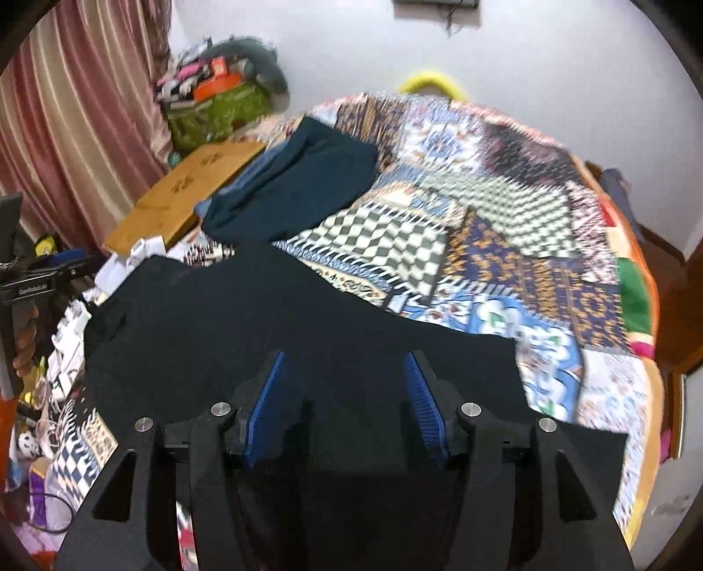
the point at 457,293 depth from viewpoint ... 0.272m.
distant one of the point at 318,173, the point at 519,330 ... The point at 318,173.
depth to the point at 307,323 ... 0.215m.
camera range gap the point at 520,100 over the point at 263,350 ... 0.680m.
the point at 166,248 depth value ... 0.511m.
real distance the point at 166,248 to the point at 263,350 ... 0.481m.
